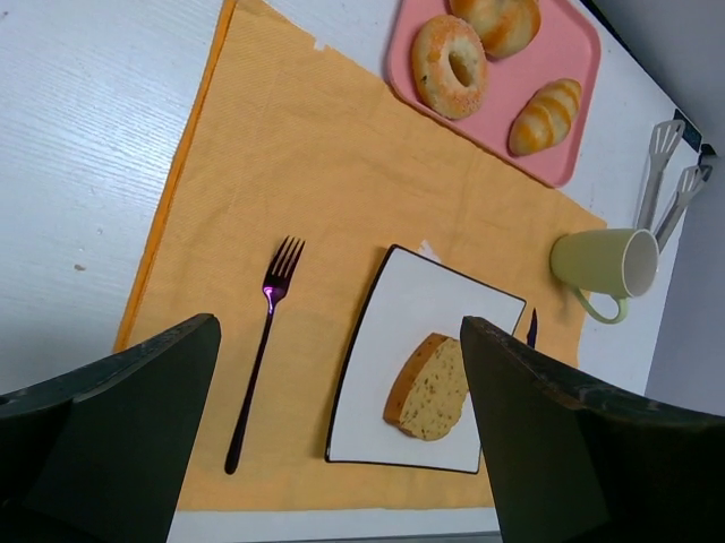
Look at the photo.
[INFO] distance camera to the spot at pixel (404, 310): 17.7 inches
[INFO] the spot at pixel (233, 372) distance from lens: 14.9 inches
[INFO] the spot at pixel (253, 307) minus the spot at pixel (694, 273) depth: -16.4 inches
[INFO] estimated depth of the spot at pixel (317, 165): 15.8 inches
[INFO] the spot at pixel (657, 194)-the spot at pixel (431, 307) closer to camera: The spot at pixel (431, 307)
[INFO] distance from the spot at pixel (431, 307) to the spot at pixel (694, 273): 24.9 inches
